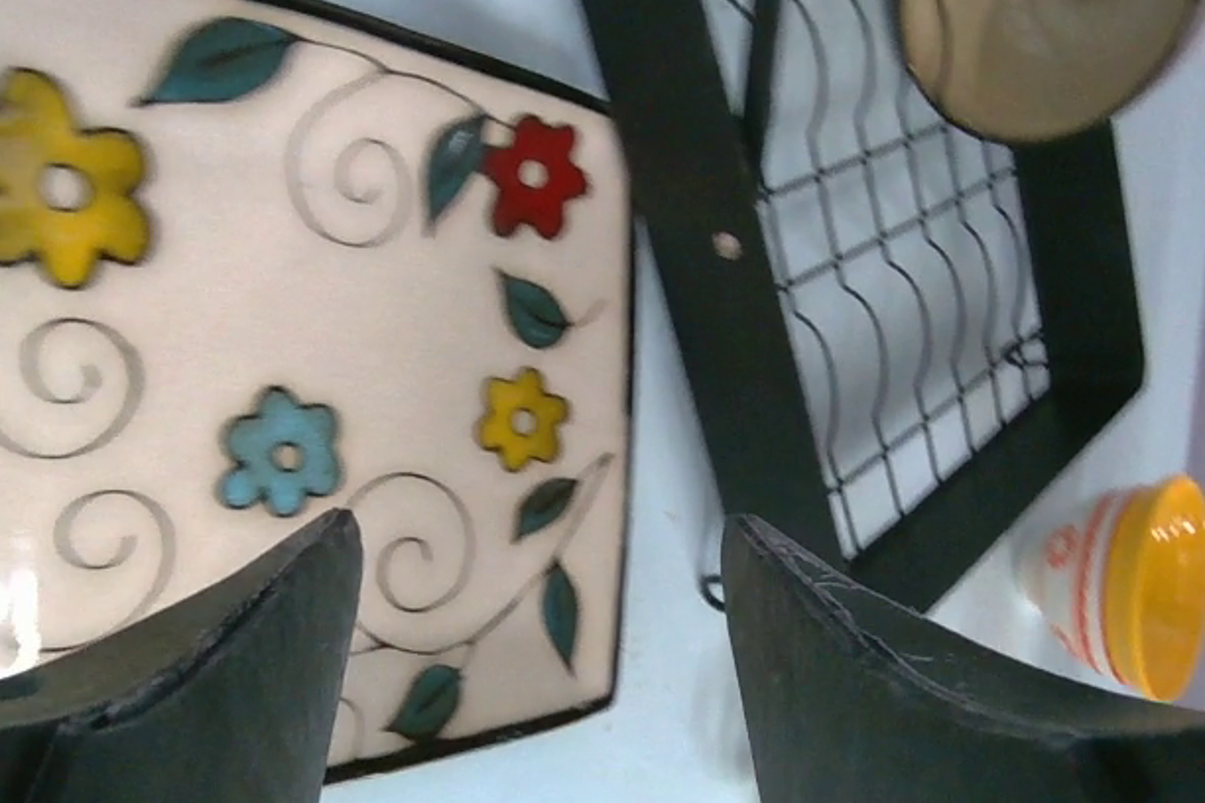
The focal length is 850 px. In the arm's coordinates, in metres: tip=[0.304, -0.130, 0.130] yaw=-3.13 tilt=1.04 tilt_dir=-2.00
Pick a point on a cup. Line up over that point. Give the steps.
Cup: at (1119, 569)
Going straight down, the gripper lands at: (308, 501)
Gap right in the image ≈ 0.405 m
Gap up in the image ≈ -0.049 m
Image right, in the arm's axes = (cos(yaw), sin(yaw)) = (cos(-3.13), sin(-3.13)) = (-1.000, -0.012)
Image up, in the arm's axes = (-sin(yaw), cos(yaw)) = (0.012, -1.000)
Move = gap right × image right + gap up × image up = 0.405 × (-1.000, -0.012) + (-0.049) × (0.012, -1.000) = (-0.406, 0.044) m
Target = tip + move = (0.304, -0.130) + (-0.406, 0.044) = (-0.102, -0.086) m
Length of the move = √((-0.406)² + 0.044²) = 0.408 m
Lined up to begin with (within 0.02 m)? 0.408 ≥ 0.02, so no
